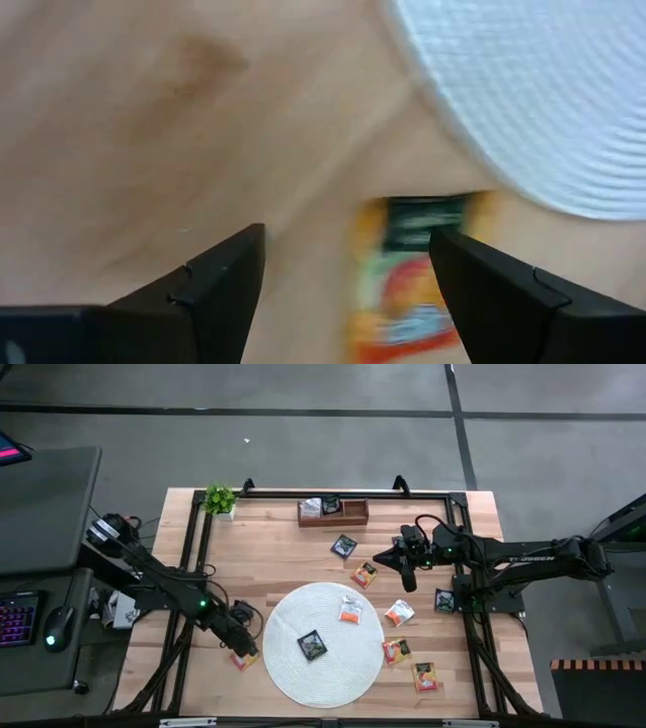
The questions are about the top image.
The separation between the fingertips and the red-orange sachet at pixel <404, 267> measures 1.4 inches.
